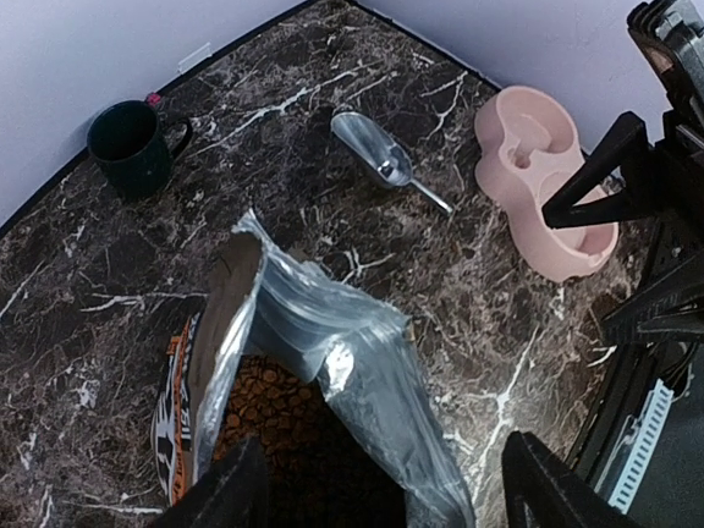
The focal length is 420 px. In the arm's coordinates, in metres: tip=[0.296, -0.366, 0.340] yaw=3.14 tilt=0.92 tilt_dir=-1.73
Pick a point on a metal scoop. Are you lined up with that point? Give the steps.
Metal scoop: at (385, 160)
Where the gripper would land if lowered straight down: (321, 443)
Offset right in the image ≈ 0.059 m
Offset up in the image ≈ 0.305 m
Image right, in the arm's axes = (cos(yaw), sin(yaw)) = (cos(3.14), sin(3.14)) = (-1.000, 0.002)
Image up, in the arm's axes = (-sin(yaw), cos(yaw)) = (-0.002, -1.000)
Move = offset right × image right + offset up × image up = 0.059 × (-1.000, 0.002) + 0.305 × (-0.002, -1.000) = (-0.060, -0.305) m
Goal = tip + move = (0.296, -0.366) + (-0.060, -0.305) = (0.236, -0.671) m
Distance to move = √((-0.060)² + (-0.305)²) = 0.311 m
Lined up (within 0.02 m)? 0.311 ≥ 0.02, so no
